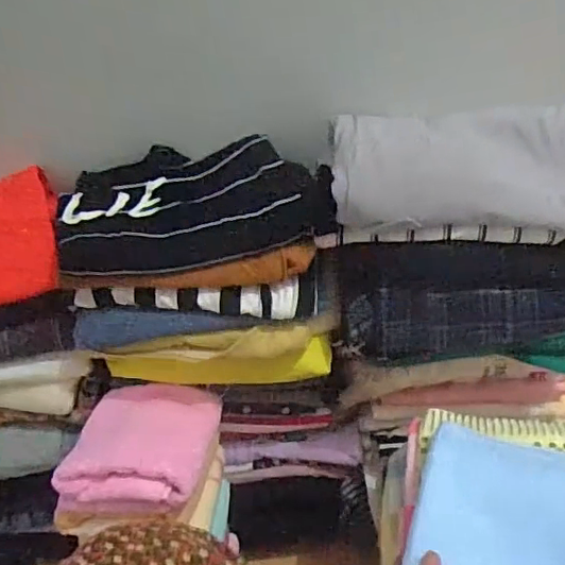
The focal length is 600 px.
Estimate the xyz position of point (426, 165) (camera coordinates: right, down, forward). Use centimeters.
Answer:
(12.9, -10.5, 53.4)

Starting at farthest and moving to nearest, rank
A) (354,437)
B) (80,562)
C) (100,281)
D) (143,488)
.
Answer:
(354,437) → (100,281) → (143,488) → (80,562)

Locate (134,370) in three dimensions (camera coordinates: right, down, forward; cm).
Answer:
(-15.6, 9.3, 64.0)

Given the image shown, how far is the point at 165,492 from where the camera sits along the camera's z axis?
51.8 centimetres

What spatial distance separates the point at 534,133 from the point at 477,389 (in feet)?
1.004

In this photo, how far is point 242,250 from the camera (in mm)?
570

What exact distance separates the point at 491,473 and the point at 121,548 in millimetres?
317

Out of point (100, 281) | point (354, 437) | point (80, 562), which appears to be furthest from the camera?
point (354, 437)

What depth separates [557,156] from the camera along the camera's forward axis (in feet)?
1.766

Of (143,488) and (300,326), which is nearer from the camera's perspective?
(143,488)

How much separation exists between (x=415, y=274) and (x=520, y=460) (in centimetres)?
19.0

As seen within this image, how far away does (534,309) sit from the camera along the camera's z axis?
0.563m

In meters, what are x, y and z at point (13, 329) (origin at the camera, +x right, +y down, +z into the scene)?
(-0.285, 0.050, 0.648)

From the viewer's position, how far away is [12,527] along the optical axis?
2.477ft

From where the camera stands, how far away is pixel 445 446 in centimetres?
53.0

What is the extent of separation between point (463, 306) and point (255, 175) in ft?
0.774

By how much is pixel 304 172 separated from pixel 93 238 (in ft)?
0.677

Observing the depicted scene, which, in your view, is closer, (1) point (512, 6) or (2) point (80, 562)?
(2) point (80, 562)

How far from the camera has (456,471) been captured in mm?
514

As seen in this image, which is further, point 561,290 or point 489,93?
point 489,93

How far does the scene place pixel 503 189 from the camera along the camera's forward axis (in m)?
0.539

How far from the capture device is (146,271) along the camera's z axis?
1.865ft

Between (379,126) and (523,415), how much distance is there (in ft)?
1.258
